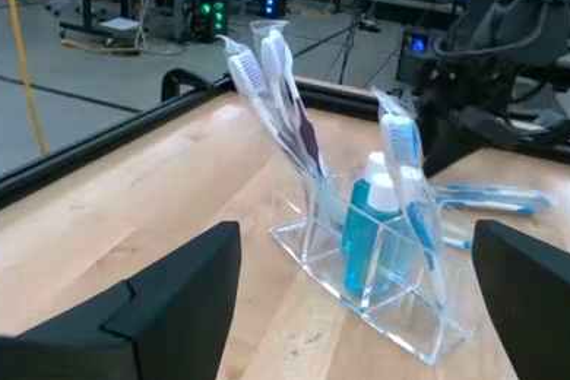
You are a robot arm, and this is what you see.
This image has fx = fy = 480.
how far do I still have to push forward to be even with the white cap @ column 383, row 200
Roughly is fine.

The white cap @ column 383, row 200 is 21 centimetres ahead.

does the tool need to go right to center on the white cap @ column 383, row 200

Yes

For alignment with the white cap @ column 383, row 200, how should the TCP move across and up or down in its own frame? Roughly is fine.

Shift 4 centimetres to the right and 9 centimetres down.

